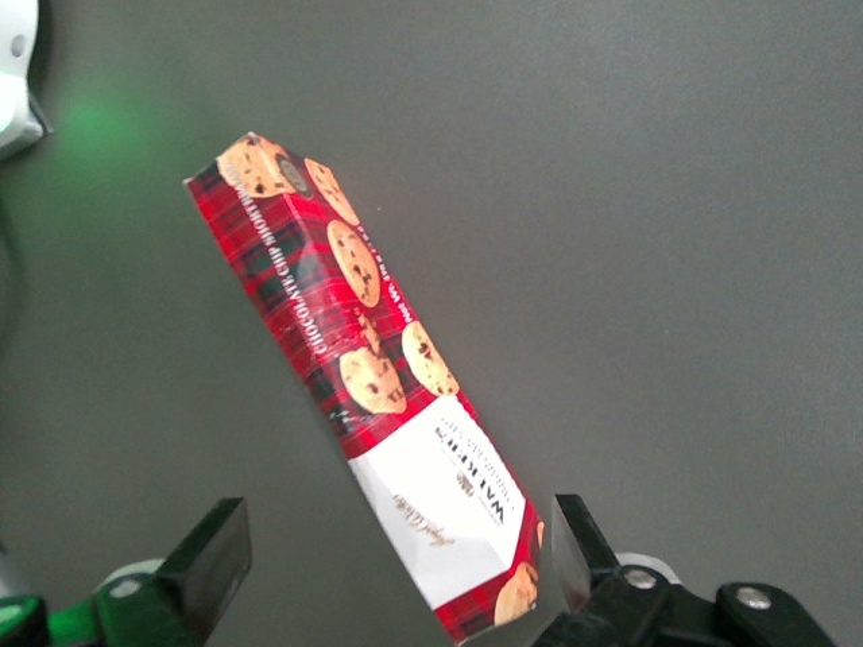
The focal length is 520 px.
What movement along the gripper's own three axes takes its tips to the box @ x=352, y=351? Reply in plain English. The fingertips need to go 0.9 inches left, 1.3 inches up and 2.4 inches forward.
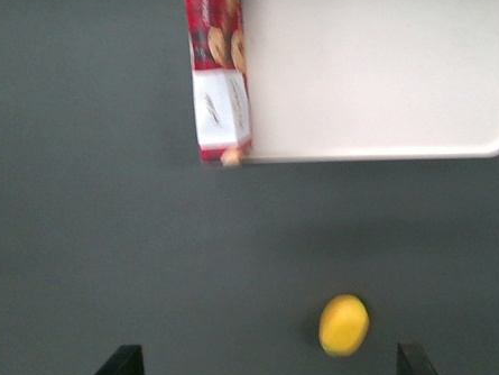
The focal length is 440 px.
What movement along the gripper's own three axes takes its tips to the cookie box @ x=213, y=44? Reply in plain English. The fingertips need to go 2.7 inches left, 6.4 inches up and 11.2 inches forward.
